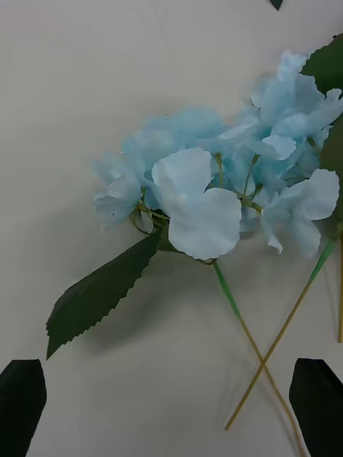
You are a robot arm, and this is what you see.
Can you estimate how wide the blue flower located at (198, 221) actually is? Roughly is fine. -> Roughly 4 centimeters.
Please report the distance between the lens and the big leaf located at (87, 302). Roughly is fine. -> It's roughly 17 centimeters from the lens.
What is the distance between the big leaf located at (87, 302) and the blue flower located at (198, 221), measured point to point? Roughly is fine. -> Looks like 8 centimeters.
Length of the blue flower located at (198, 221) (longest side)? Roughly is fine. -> 6 centimeters, roughly.
